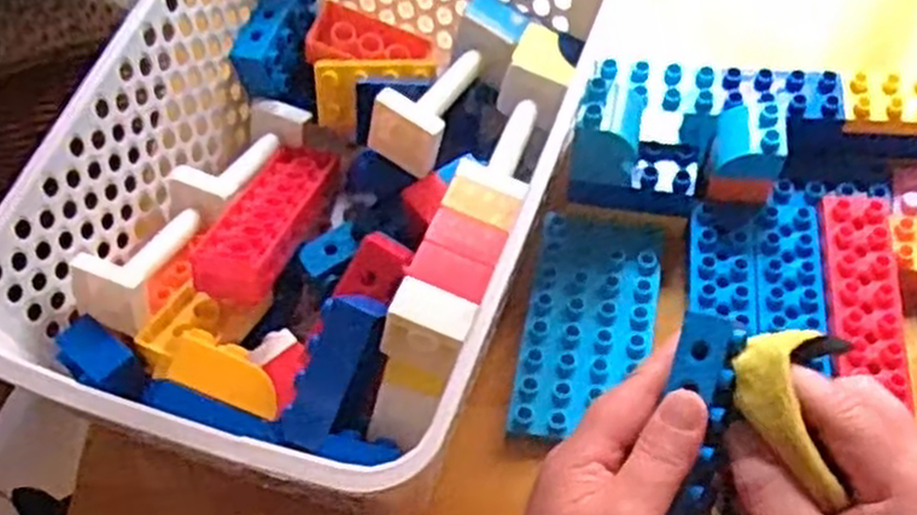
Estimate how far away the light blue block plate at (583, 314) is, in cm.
45.4
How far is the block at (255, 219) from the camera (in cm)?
45.0
